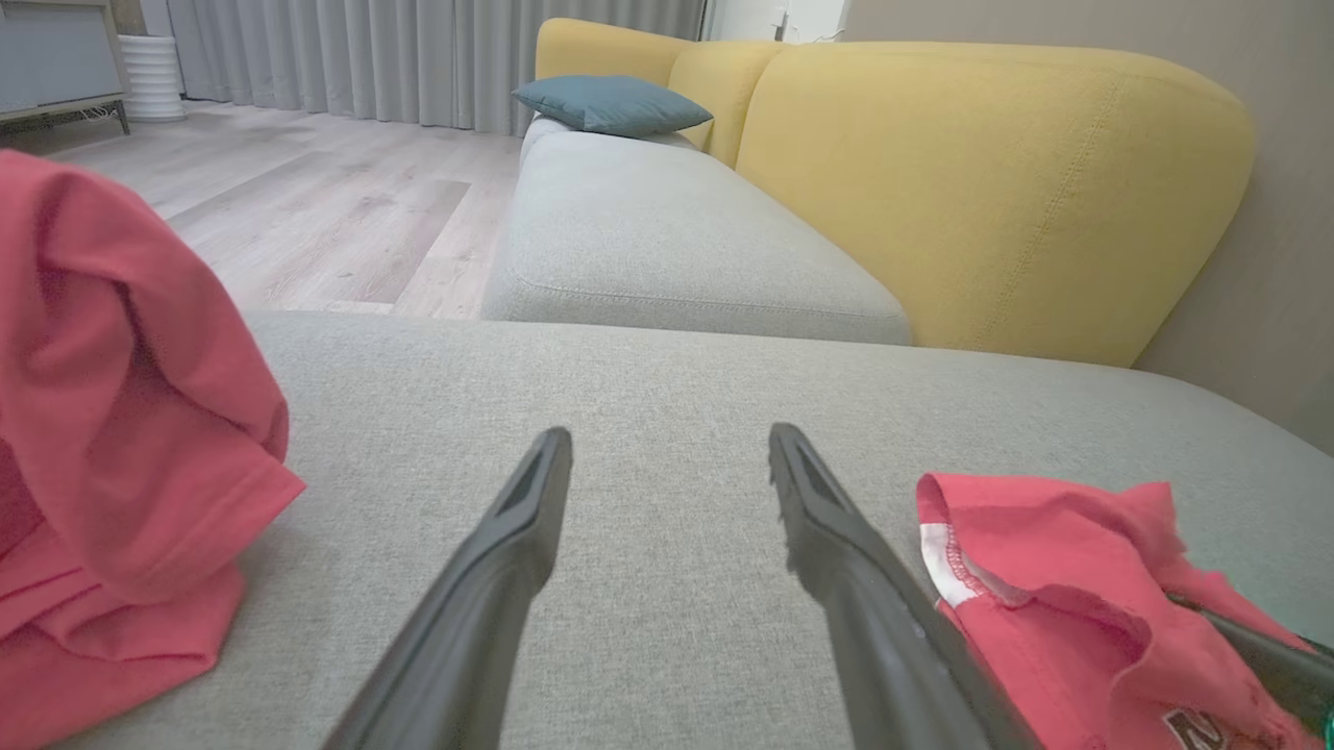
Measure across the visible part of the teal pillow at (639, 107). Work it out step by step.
Physical span ≈ 64.9 cm
Edge pixels: (514, 92), (711, 117)
Span in the image = √((711 − 514)² + (117 − 92)²) = 199 px
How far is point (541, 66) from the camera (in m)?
2.44
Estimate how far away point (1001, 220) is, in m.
0.61
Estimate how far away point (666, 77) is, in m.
2.47
